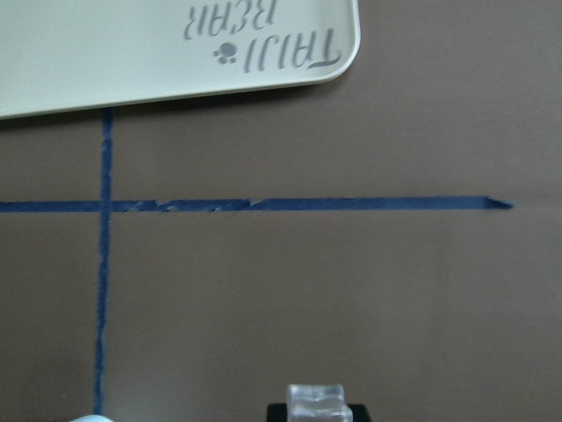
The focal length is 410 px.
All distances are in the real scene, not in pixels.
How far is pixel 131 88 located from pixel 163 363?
232 millimetres

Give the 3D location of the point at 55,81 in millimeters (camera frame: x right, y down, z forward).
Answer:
(-203, -115, 364)

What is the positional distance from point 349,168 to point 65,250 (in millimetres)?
251

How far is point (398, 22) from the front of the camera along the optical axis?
0.32 m

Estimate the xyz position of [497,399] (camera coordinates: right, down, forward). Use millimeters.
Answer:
(152, 134, 285)

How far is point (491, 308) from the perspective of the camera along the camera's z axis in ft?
0.96

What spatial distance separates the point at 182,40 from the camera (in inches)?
13.69

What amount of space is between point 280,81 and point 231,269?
156 mm

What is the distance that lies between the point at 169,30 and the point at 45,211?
0.19 metres

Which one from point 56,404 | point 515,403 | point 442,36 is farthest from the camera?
point 56,404

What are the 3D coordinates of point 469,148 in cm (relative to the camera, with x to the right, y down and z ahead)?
(14.0, -4.6, 30.3)

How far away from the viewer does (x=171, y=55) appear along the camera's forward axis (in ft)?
1.14

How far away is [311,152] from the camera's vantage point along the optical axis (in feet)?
1.06

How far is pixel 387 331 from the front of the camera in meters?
0.30

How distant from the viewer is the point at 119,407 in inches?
12.98

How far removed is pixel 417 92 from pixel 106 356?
328mm

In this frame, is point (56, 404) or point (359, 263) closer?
point (359, 263)

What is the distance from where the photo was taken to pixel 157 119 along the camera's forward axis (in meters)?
0.35

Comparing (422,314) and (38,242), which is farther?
(38,242)

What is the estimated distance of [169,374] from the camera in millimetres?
325

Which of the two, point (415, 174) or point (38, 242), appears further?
point (38, 242)

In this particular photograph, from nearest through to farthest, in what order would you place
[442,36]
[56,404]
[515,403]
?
[515,403] → [442,36] → [56,404]

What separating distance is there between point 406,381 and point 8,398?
0.33 metres
